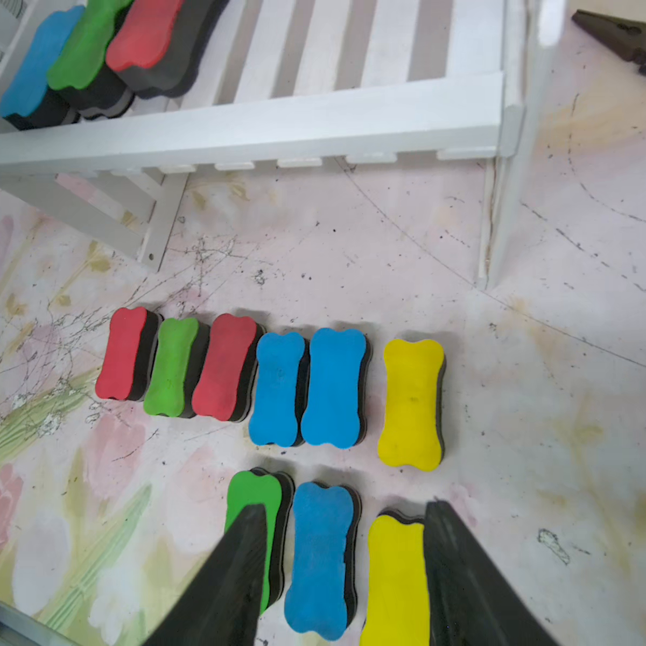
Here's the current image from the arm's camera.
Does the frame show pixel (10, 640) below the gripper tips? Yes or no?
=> yes
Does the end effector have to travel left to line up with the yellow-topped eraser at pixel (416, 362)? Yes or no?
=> no
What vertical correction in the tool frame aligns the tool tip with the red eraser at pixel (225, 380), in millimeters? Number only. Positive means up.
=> -66
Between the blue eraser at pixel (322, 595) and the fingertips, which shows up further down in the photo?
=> the blue eraser at pixel (322, 595)
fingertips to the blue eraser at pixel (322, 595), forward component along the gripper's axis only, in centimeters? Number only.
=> 5.1
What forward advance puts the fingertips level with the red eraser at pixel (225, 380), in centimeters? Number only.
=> 14.9
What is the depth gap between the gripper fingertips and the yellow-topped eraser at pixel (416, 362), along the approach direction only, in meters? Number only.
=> 0.123
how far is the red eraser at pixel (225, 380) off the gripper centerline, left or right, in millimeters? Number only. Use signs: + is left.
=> 84
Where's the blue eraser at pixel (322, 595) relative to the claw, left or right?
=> left
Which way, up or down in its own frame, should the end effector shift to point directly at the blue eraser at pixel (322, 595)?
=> down
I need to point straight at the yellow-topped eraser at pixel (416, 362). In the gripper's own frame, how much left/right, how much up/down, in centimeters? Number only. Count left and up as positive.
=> (-4.4, -3.4)
